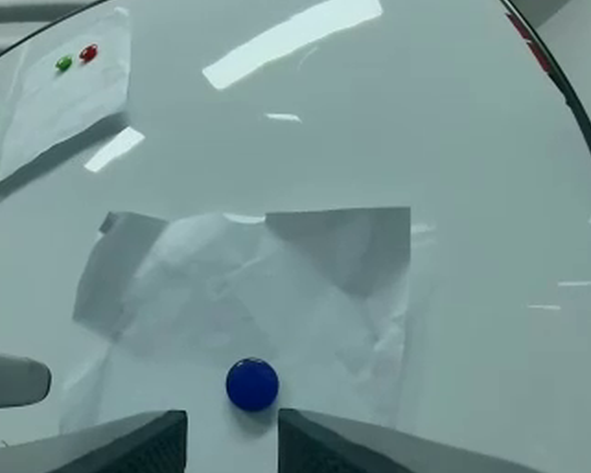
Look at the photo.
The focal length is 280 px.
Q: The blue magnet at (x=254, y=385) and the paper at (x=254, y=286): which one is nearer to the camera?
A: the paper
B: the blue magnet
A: B
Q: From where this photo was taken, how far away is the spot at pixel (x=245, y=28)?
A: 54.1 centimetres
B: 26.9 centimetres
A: B
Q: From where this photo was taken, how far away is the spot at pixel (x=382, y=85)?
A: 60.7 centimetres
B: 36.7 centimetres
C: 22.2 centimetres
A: C
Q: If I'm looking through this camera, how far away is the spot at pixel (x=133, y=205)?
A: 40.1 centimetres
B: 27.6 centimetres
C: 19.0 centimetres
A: C
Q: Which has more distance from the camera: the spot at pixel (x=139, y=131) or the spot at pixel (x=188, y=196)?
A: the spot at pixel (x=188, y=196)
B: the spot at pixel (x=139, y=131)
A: B
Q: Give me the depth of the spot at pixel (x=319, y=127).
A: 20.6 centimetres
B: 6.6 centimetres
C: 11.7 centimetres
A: A
